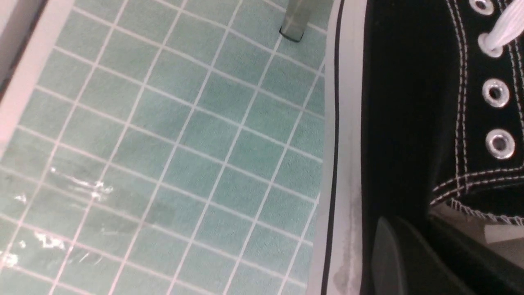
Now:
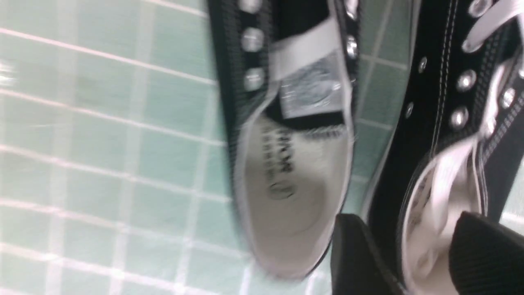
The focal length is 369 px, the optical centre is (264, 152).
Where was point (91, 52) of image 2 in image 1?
[171, 189]
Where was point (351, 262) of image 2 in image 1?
on the gripper
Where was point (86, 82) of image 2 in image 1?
[161, 209]
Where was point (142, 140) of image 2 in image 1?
[191, 257]
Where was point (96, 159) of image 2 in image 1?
[151, 267]
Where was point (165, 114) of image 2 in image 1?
[212, 240]
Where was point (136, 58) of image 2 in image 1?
[202, 198]
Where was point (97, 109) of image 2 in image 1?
[163, 229]
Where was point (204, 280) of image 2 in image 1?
out of view
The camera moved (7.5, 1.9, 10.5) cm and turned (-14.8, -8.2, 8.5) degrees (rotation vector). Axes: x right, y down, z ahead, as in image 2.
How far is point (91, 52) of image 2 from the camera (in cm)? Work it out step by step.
In image 1: (171, 189)
Lens distortion: small
With the camera's turn undone = (171, 189) rotated by (14.8, 8.2, -8.5) degrees = (225, 103)
Parallax in x = 225 − 91 = 134 px
Pixels from centre = 225 − 264 = -39 px
Depth = (focal length × move right − pixels from centre × move ahead) ÷ parallax = (369 × 7.5 − (-39) × 10.5) ÷ 134 = (2767.5 − (-409.5)) ÷ 134 = 3177 ÷ 134 = 23.7 cm
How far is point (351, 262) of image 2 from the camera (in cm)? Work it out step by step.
In image 1: it moves with the camera, so can't triangulate
Depth ≈ 9.1 cm
